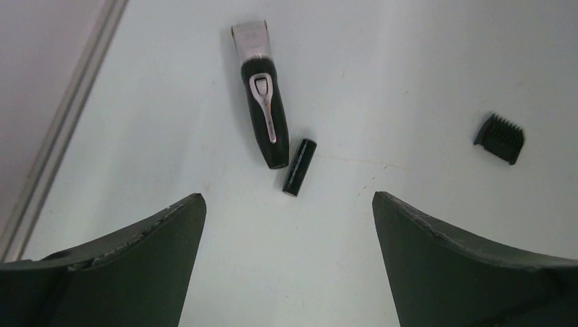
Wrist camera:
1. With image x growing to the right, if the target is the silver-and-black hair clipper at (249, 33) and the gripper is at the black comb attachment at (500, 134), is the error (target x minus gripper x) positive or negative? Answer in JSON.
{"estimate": "negative"}
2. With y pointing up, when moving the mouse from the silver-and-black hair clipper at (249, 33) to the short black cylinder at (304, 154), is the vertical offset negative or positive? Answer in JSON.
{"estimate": "negative"}
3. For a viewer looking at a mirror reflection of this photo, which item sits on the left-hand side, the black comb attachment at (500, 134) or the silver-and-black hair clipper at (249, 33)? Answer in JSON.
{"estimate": "the black comb attachment"}
